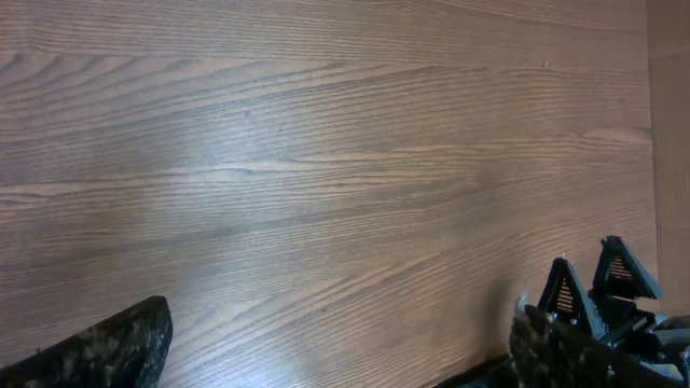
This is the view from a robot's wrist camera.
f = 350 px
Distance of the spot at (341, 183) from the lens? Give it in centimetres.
46.5 centimetres.
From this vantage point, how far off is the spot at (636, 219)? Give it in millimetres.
772 millimetres.
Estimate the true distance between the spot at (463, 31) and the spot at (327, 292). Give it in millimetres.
447 millimetres.
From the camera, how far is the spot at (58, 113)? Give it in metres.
0.336 metres.
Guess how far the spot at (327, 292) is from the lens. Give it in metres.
0.460 metres.
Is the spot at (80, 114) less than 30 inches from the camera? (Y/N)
Y.
